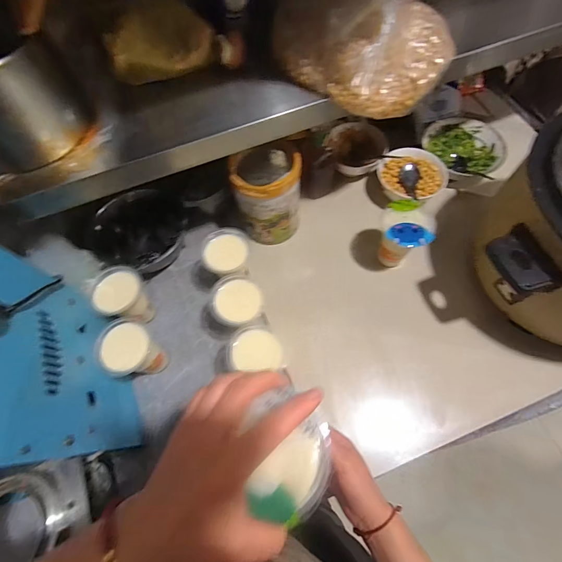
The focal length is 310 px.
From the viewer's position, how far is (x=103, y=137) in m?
0.440

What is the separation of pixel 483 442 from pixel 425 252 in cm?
93.1

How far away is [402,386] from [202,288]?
432 millimetres

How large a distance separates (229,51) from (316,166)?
10.19 inches

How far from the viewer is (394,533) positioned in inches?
13.31

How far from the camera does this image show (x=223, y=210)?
68.5 cm

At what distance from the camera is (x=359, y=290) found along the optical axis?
63.4cm

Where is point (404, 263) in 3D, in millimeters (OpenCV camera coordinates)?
(257, -37, 649)

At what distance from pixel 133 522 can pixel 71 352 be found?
1.044 feet

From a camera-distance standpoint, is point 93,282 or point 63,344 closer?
point 63,344

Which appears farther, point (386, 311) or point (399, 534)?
point (386, 311)

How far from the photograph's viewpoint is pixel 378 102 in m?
0.453

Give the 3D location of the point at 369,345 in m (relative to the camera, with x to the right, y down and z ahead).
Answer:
(0.163, 0.120, 0.578)

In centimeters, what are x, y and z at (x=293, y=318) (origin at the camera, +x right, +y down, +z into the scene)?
(2.5, 7.4, 61.8)

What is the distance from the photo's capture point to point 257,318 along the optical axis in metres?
0.520

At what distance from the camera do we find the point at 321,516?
0.536 metres

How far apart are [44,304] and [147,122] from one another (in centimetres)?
30.9

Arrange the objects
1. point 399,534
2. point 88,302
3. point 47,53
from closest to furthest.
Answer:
1. point 399,534
2. point 47,53
3. point 88,302

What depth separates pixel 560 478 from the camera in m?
1.090

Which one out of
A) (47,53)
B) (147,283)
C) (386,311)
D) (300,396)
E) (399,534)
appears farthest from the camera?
(147,283)

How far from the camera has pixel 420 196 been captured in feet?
2.140

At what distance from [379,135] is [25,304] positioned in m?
0.727

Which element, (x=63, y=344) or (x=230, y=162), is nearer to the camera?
(x=63, y=344)
